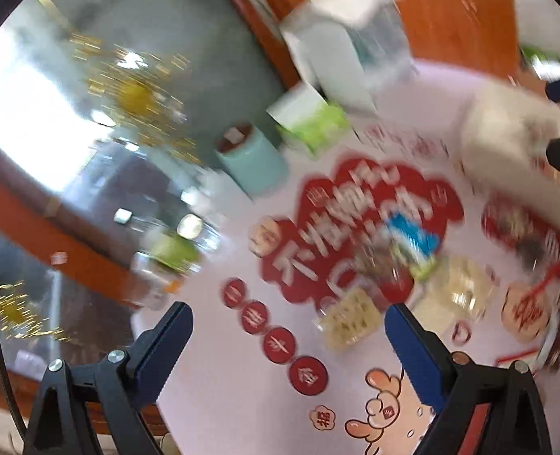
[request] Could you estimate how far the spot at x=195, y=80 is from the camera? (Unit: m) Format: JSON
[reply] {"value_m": 0.428}
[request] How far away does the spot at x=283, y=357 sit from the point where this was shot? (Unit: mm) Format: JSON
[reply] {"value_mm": 326}
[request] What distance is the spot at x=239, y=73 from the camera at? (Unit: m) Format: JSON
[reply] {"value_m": 0.477}
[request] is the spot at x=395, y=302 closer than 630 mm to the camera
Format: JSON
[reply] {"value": true}
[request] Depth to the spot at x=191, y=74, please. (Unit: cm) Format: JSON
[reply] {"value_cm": 41.6}
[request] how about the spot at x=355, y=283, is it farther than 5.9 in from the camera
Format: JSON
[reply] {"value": true}
